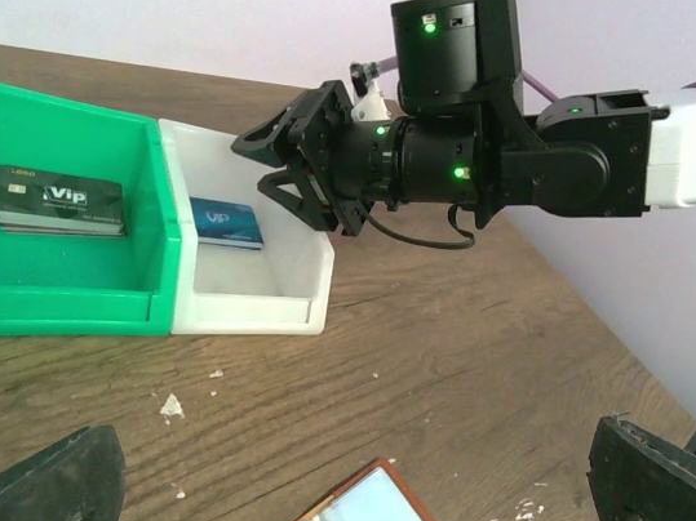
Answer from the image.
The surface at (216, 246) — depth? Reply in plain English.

That's 18.0in.

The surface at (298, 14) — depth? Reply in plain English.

That's 27.5in.

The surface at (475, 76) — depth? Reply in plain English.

That's 11.2in.

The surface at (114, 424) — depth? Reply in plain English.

That's 12.2in.

